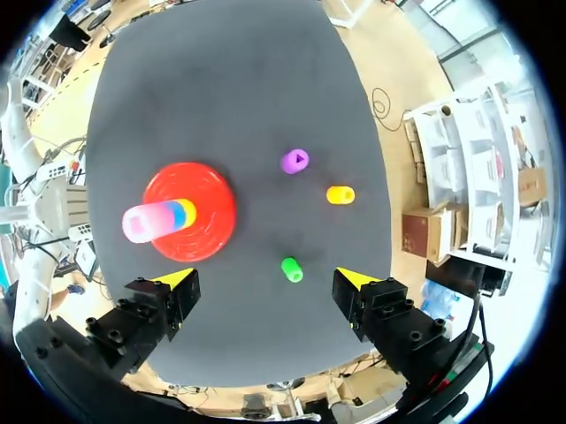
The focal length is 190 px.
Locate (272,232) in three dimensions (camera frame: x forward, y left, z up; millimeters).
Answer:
(327, 0, -46)

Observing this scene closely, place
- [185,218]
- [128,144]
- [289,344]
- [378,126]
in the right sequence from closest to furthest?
[185,218] < [128,144] < [289,344] < [378,126]

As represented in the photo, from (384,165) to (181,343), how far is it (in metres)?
0.62

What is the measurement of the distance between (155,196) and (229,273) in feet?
0.63

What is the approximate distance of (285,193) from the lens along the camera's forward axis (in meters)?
0.33

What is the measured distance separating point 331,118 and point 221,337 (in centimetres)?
51.7

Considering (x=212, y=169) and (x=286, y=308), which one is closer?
(x=212, y=169)

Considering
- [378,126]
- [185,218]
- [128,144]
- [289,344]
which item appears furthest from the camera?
[378,126]

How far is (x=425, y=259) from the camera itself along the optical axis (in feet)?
4.11

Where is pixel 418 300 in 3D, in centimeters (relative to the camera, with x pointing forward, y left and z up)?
(132.6, -153.7, -99.6)

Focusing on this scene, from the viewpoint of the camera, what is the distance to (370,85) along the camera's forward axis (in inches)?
41.95

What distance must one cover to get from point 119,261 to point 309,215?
416 millimetres

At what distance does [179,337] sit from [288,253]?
1.096ft

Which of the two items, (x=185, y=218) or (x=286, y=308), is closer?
(x=185, y=218)

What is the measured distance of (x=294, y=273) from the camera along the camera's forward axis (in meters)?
0.28

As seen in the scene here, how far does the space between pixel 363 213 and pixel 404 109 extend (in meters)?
1.45

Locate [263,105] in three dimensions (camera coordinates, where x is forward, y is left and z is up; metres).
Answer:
(0.313, 0.016, 0.188)

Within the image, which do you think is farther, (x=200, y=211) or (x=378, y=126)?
(x=378, y=126)

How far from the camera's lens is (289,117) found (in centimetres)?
31.9

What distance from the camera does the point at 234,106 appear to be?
30.7 cm

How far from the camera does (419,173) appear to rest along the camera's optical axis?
1.15m

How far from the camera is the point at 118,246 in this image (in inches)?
11.50

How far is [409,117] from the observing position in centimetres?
110.0
